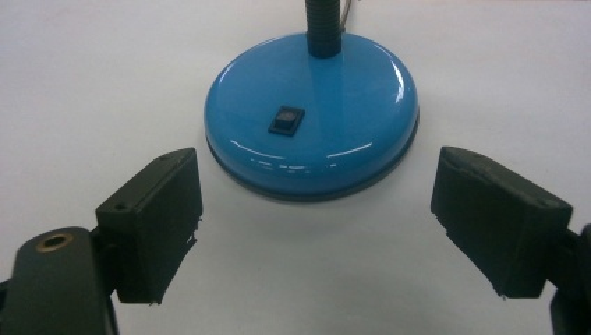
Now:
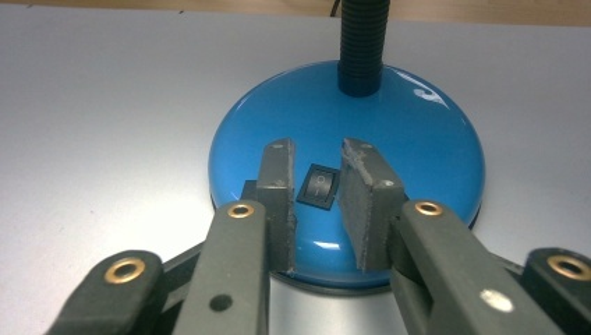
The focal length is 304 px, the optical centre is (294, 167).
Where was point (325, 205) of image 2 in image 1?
[289, 133]
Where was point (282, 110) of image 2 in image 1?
[262, 70]
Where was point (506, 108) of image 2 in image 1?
[452, 67]
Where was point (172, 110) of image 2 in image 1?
[176, 79]
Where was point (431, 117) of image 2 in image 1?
[379, 71]
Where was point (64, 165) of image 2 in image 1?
[90, 122]
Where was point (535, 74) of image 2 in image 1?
[482, 40]
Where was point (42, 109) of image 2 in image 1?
[69, 82]
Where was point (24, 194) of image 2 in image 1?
[60, 144]
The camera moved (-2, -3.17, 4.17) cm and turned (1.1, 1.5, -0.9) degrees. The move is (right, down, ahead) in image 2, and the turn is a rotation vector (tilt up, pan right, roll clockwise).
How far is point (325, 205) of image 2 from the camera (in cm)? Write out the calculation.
Match in image 1: (289, 133)
Lens distortion: small
Without the rotation = (289, 133) rotated by (-1.1, -1.5, 0.9) degrees = (282, 139)
Parallax in y = 139 - 205 = -66 px
Pixels from centre = 139 - 167 = -28 px
Depth = (focal length · move down - pixels from centre · move ahead) / parallax = (304 · (-3.17) - (-28) · 4.17) / (-66) = (-963.68 - (-116.76)) / (-66) = -846.92 / (-66) = 12.8 cm
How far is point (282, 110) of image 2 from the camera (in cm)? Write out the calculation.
Match in image 1: (262, 70)
Lens distortion: small
Without the rotation = (262, 70) rotated by (-1.1, -1.5, 0.9) degrees = (256, 76)
Parallax in y = 76 - 110 = -34 px
Pixels from centre = 76 - 167 = -91 px
Depth = (focal length · move down - pixels from centre · move ahead) / parallax = (304 · (-3.17) - (-91) · 4.17) / (-34) = (-963.68 - (-379.47)) / (-34) = -584.21 / (-34) = 17.2 cm
